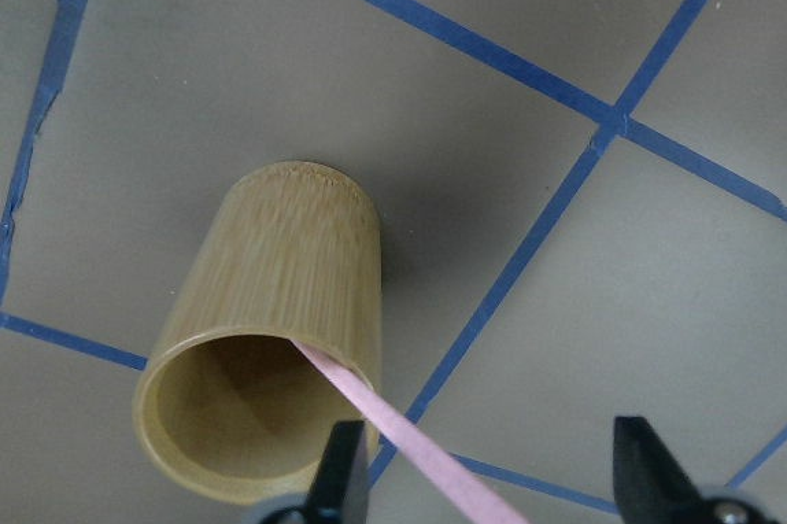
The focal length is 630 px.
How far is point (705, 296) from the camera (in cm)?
36.3
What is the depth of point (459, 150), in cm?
30.8
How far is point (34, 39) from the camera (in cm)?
26.8
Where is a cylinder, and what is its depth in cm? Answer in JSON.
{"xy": [236, 414], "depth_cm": 25.7}
